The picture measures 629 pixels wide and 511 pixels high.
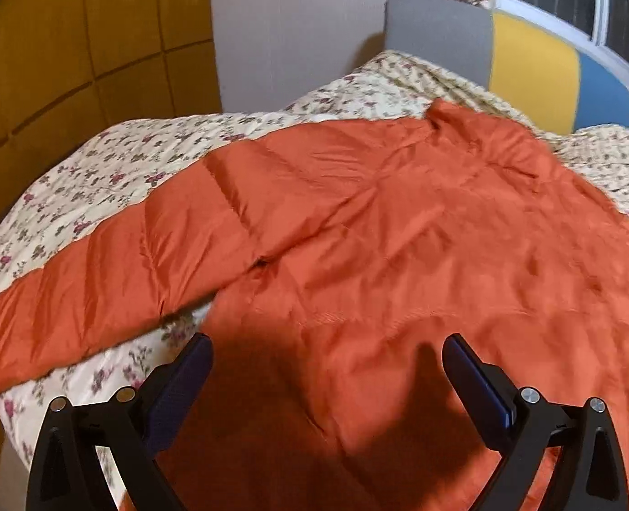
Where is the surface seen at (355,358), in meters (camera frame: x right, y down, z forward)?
(0.019, 0.049, 0.125)

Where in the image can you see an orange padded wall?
(78, 46)

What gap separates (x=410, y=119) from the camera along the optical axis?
0.314 m

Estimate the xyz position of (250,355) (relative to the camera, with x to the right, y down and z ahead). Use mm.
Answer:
(-30, 47, 124)

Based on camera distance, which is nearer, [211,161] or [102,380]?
[102,380]

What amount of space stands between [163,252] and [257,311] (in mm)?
80

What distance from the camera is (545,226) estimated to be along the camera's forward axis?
19.3 cm

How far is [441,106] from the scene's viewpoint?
12.03 inches

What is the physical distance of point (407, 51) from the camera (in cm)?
71.2

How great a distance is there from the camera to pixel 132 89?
810mm

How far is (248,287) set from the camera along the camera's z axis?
0.151m

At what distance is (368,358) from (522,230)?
16.6 cm

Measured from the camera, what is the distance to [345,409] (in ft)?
0.357

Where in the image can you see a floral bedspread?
(78, 191)

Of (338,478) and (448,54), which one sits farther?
(448,54)

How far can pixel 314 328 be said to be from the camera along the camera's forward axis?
0.452 ft

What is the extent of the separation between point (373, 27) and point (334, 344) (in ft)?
4.322

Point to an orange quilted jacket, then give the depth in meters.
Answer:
(419, 245), 0.163 meters

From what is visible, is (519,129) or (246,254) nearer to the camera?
(246,254)

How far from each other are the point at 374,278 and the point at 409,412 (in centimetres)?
7.4
